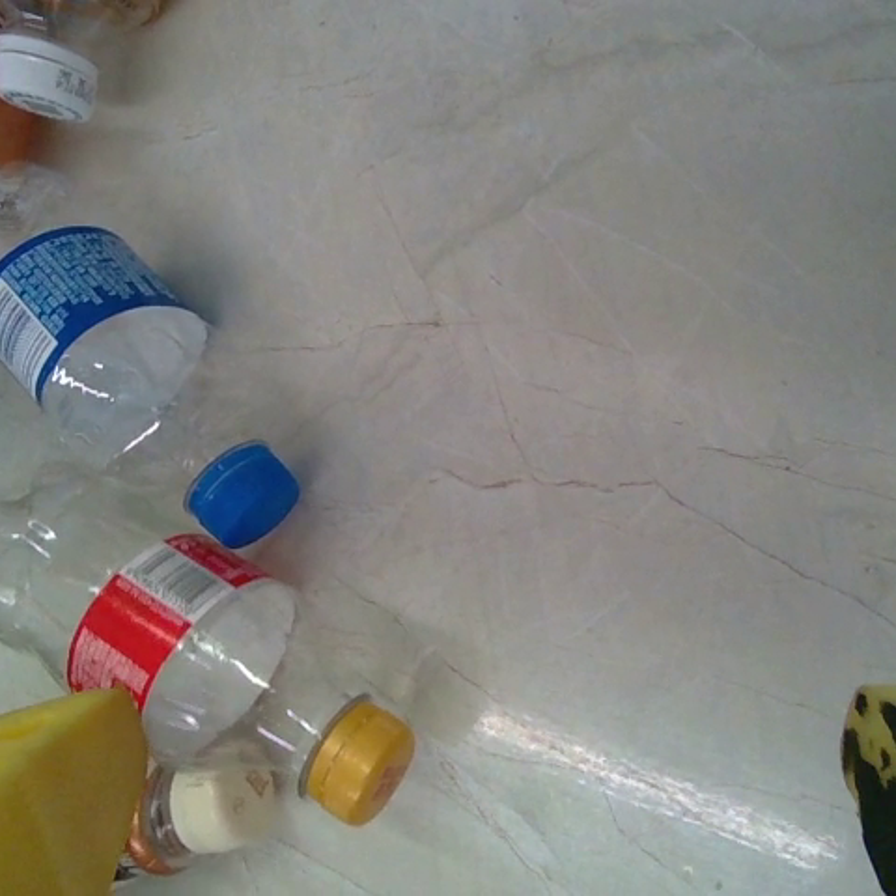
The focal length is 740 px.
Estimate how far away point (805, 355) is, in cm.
18.7
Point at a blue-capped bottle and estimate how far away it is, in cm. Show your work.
Position in the image: (92, 335)
Endpoints: (45, 411), (169, 287)
Apparent size = √((169 − 45)² + (411 − 287)²) = 175 px
True size ≈ 5.6 cm
Distance = focal length × true size / apparent size = 740 × 5.6 / 175 = 23.7 cm
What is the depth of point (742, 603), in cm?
19.4
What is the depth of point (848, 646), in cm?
18.4
